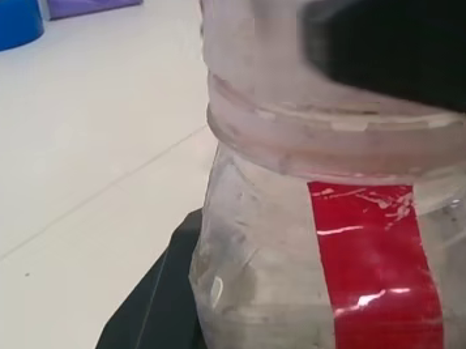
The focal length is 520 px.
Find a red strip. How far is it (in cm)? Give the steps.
Location: (379, 279)
Edges: (336, 334), (440, 322)
Size in the image = √((440 − 336)² + (334 − 322)²) = 105 px
Real size ≈ 1.1 cm
Depth = focal length × real size / size in the image = 520 × 1.1 / 105 = 5.4 cm
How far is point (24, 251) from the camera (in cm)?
25.8
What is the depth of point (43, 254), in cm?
25.7
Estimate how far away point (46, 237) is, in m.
0.268
